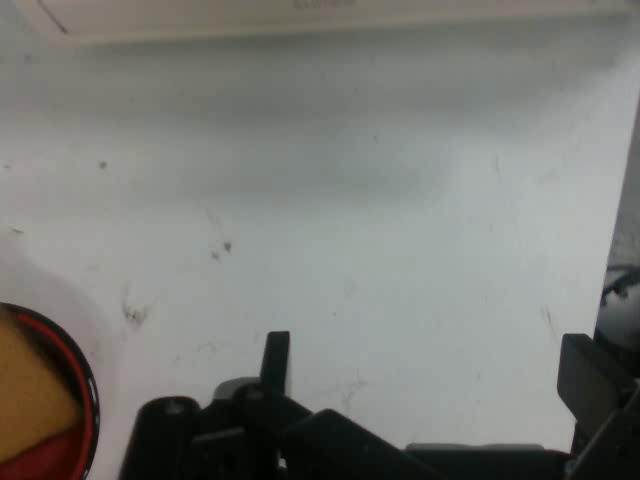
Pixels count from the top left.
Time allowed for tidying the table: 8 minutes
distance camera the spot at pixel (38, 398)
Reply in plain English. 39.5 cm, roughly.
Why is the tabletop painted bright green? The tabletop isn't green; it's a whitish surface with some dark marks and scuffs.
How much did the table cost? I can't tell the table's price from a photo.
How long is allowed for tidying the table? 8 minutes
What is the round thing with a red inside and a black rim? It looks like a bowl or dish, only partly in view.
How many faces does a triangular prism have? A triangular prism has five faces.
